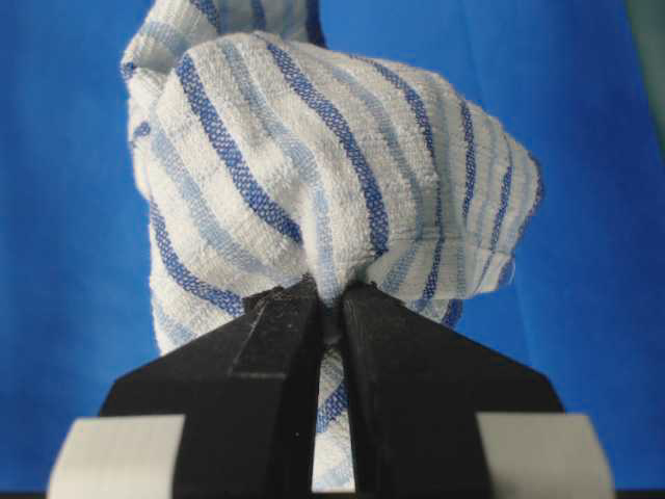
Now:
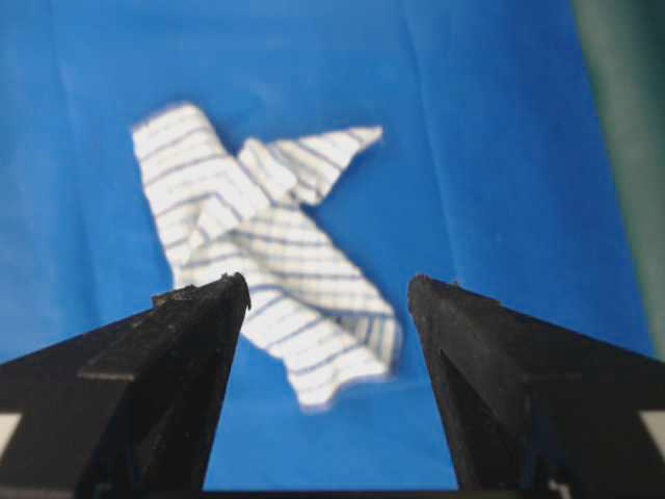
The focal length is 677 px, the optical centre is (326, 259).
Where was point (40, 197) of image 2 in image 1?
[133, 231]
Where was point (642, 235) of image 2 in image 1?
out of view
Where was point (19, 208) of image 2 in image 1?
[115, 241]
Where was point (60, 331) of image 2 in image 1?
[148, 351]
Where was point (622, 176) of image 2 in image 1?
out of view
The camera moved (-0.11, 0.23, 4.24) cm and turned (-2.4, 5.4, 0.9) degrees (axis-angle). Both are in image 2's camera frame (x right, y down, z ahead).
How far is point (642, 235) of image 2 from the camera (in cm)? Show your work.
Same point in image 1: out of view, so can't triangulate
Depth by eye ≈ 54.6 cm
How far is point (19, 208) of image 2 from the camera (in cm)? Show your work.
Same point in image 1: (115, 241)
Lens distortion: small
With the camera's turn undone = (115, 241) rotated by (2.4, -5.4, -0.9) degrees = (42, 215)
Shift in x = 42 - 19 = 23 px
Pixels from centre = 42 - 326 = -284 px
Depth = (focal length · move right - pixels from centre · move ahead) / shift = (677 · (-0.11) - (-284) · 4.24) / 23 = (-74.47 - (-1204.16)) / 23 = 1129.69 / 23 = 49.1 cm
